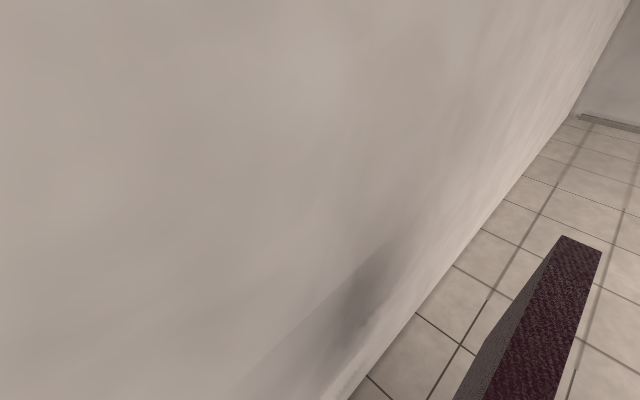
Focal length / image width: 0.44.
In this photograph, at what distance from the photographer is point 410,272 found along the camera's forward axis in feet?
4.99

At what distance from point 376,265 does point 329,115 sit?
2.294ft

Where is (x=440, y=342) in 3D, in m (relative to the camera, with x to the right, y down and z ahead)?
(0.837, 0.990, 2.057)

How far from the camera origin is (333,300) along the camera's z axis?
36.00 inches

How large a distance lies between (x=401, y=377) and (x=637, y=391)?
141.8 centimetres

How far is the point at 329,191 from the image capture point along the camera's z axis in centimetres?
62.2

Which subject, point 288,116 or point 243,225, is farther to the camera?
point 243,225

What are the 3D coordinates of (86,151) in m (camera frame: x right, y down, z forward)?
(-0.222, -0.046, 0.281)

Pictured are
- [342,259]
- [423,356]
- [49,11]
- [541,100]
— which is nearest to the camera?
[49,11]

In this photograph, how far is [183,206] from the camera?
38.4cm

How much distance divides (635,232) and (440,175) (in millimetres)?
3017

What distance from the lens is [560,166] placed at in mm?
3633

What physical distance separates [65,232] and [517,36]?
139.3cm

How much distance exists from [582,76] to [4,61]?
4988 mm

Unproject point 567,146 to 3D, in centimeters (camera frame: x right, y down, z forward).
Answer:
(333.0, -72.0, 398.3)

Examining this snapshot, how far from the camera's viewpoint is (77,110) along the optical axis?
0.862ft

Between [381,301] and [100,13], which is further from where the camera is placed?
[381,301]

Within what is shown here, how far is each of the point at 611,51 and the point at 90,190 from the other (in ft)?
19.59

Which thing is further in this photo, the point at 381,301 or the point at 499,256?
the point at 499,256

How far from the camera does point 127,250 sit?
0.35 m

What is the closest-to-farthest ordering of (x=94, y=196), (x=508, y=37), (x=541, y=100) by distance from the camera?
(x=94, y=196) → (x=508, y=37) → (x=541, y=100)

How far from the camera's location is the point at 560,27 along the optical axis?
1520 millimetres

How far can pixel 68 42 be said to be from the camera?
240mm
